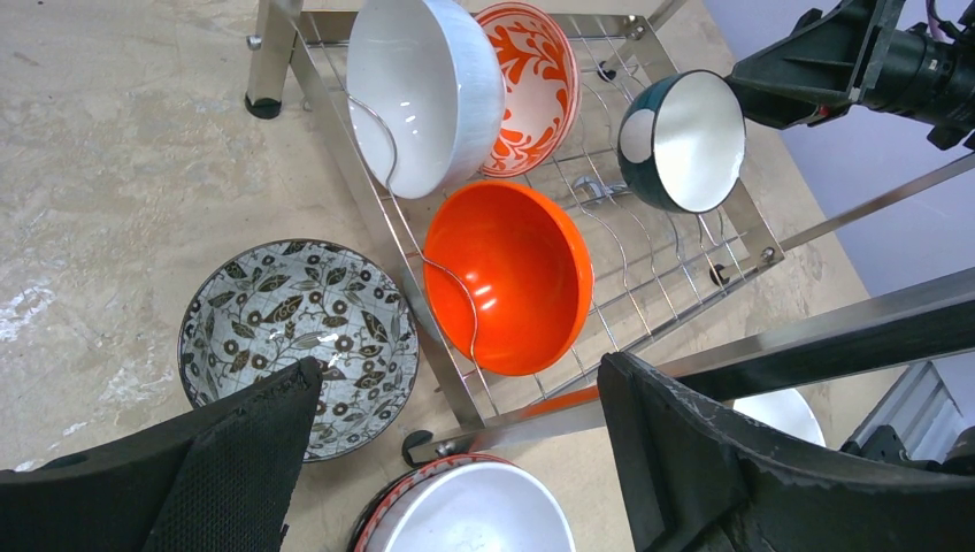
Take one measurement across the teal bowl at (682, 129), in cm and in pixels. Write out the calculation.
Real size: about 11.0 cm
Opposite edges: (680, 74), (680, 212)
Size in pixels = 212 - 74 = 138 px
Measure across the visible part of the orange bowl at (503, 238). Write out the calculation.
Real size: about 11.1 cm
Opposite edges: (508, 182), (508, 375)
Size in pixels = 375 - 182 = 193 px
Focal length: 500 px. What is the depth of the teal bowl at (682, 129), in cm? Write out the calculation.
Depth = focal length * real size / size in pixels = 500 * 11.0 / 138 = 39.9 cm
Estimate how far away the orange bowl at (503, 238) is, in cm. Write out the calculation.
Depth = focal length * real size / size in pixels = 500 * 11.1 / 193 = 28.8 cm
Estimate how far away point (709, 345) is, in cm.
49.0
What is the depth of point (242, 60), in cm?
34.9
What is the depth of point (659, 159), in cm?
40.0
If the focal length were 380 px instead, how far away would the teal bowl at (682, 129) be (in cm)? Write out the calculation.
Depth = focal length * real size / size in pixels = 380 * 11.0 / 138 = 30.3 cm
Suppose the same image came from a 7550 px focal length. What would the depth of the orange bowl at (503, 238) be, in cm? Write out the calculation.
Depth = focal length * real size / size in pixels = 7550 * 11.1 / 193 = 434.2 cm
